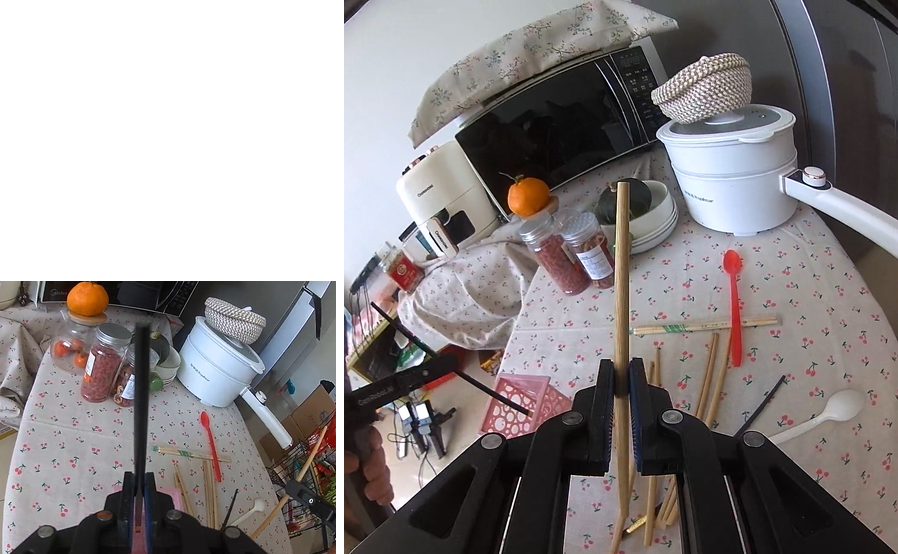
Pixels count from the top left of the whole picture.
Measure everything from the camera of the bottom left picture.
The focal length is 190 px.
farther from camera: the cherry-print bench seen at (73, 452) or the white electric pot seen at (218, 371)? The white electric pot
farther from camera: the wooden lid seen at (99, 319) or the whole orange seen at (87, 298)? The wooden lid
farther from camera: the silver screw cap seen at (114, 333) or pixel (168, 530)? The silver screw cap seen at (114, 333)
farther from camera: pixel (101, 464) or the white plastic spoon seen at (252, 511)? The white plastic spoon seen at (252, 511)
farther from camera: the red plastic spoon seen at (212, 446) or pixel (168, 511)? The red plastic spoon seen at (212, 446)
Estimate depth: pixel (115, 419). About 34.5 cm
